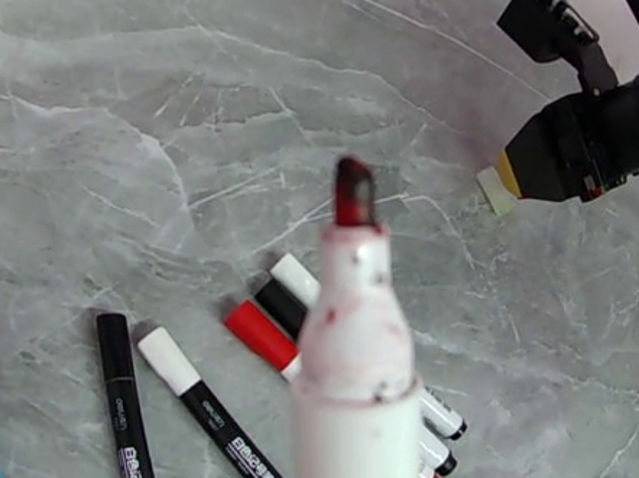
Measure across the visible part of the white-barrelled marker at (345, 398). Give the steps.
Actual span: about 1.4 cm
Edges: (292, 398), (419, 398)
Span in the image = 419 - 292 = 127 px
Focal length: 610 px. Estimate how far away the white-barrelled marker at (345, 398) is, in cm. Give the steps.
Distance from the camera = focal length * actual span / span in the image = 610 * 1.4 / 127 = 6.7 cm
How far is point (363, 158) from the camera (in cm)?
40.7
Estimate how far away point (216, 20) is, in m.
0.395
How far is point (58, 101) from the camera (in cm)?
30.6
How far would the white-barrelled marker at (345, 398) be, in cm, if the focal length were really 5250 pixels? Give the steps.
Distance from the camera = focal length * actual span / span in the image = 5250 * 1.4 / 127 = 57.9 cm
